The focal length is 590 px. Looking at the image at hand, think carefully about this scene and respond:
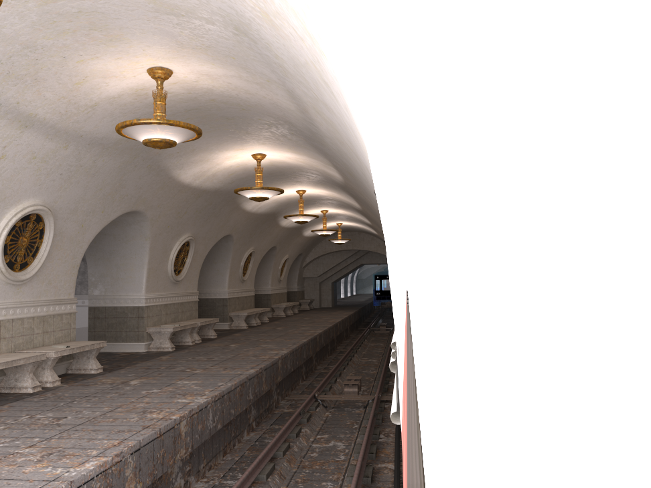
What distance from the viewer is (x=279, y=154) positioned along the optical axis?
1192 centimetres

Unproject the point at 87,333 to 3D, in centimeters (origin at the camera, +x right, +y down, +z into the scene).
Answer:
(-518, 195, 1294)

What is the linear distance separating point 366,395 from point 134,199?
6619 mm

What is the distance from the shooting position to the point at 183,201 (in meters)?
12.9

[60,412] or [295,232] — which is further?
[295,232]

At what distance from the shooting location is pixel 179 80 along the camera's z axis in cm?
753

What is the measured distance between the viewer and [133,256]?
12.8 metres

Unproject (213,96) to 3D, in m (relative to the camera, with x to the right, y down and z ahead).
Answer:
(-1.53, -2.03, 8.16)

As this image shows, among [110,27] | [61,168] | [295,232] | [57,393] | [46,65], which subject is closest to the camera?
[110,27]

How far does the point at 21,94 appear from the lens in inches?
264

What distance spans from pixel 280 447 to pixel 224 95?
16.5 feet

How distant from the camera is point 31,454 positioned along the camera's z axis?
5.08 metres

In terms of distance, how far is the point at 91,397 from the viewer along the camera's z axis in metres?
7.60

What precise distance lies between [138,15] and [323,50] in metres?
3.58

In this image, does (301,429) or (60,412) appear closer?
(60,412)

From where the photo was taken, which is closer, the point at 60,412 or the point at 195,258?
the point at 60,412

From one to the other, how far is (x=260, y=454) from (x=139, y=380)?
238 centimetres

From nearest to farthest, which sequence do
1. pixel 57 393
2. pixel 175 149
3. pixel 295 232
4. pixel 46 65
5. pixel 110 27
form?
pixel 110 27
pixel 46 65
pixel 57 393
pixel 175 149
pixel 295 232

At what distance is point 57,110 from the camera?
7393 millimetres

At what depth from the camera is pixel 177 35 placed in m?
6.00

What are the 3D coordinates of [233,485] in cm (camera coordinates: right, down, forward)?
(-112, 294, 725)

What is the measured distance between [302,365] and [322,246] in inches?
653

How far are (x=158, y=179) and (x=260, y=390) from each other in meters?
4.36
